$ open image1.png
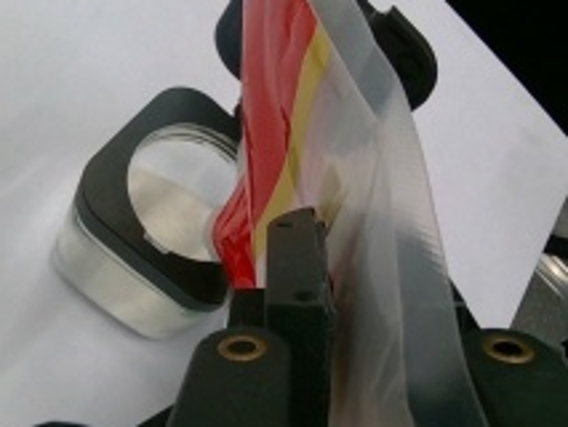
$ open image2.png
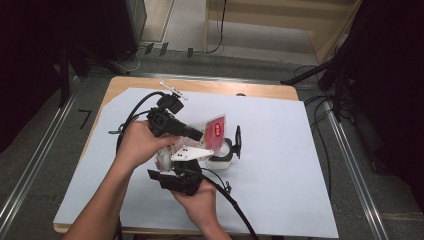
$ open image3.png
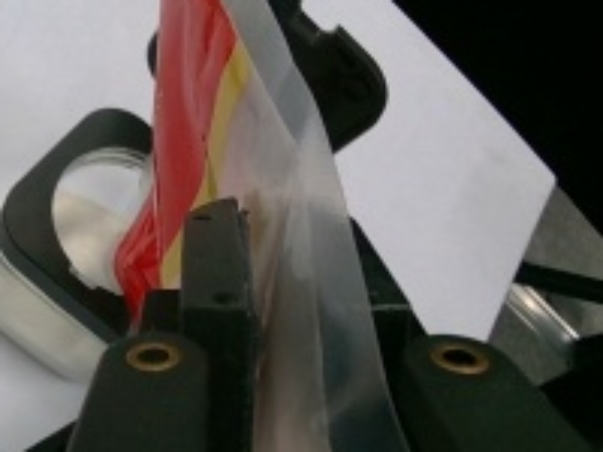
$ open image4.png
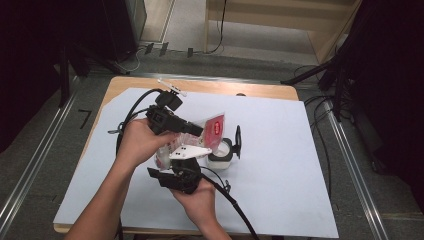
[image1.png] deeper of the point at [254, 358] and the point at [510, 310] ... the point at [510, 310]
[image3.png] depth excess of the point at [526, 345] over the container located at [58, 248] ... 138.3 centimeters
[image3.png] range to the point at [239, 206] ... 11.2 centimeters
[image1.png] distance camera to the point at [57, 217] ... 27.3 centimeters
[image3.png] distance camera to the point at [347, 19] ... 46.8 centimeters
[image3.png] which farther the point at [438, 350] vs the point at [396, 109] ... the point at [396, 109]
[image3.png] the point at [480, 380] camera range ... 7.3 centimeters
